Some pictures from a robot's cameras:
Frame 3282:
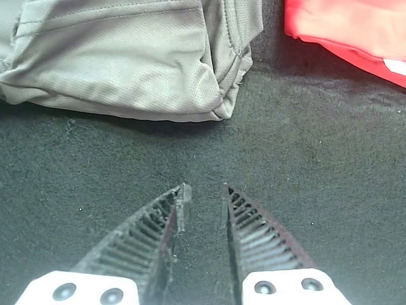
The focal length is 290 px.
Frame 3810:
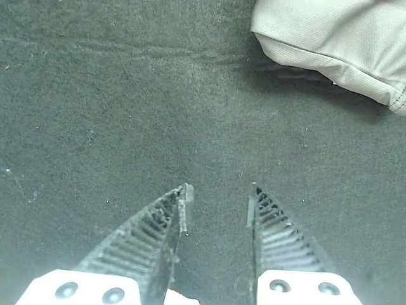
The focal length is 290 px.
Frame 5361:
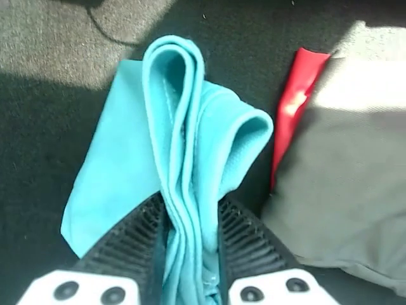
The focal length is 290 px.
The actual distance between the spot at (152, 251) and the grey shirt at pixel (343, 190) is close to 15.5 cm.
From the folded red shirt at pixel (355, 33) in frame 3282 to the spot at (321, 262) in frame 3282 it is 16.8 cm.
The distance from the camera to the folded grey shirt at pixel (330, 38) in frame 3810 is 20.0 cm.
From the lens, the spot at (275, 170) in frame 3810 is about 25.2 cm away.
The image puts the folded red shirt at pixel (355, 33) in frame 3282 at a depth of 19.2 cm.
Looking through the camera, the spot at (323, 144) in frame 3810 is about 25.1 cm away.
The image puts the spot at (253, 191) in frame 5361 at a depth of 24.5 cm.
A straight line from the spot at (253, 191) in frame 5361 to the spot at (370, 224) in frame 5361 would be 8.7 cm long.
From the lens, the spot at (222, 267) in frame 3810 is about 25.9 cm away.
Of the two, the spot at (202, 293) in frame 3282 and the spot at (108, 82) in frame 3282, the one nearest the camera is the spot at (108, 82) in frame 3282.
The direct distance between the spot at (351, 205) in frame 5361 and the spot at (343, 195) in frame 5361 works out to 0.8 cm.
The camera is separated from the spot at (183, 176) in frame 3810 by 25.0 cm.
